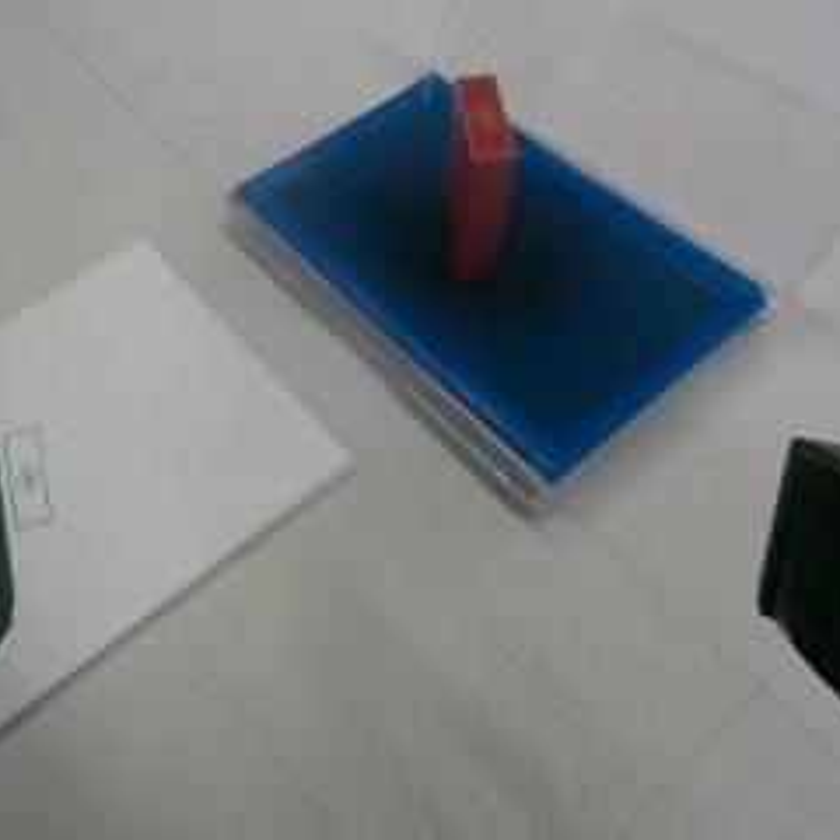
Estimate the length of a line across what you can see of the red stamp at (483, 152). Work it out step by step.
Physical size ≈ 5.1 cm
Edges: (483, 75), (483, 278)
Size in pixels = 278 - 75 = 203 px
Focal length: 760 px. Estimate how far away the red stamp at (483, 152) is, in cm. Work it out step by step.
Distance = focal length · physical size / size in pixels = 760 · 5.1 / 203 = 19.1 cm
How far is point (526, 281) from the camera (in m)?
0.21
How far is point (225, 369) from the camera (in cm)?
21.9
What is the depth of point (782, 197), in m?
0.23
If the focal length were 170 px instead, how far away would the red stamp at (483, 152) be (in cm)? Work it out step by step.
Distance = focal length · physical size / size in pixels = 170 · 5.1 / 203 = 4.3 cm
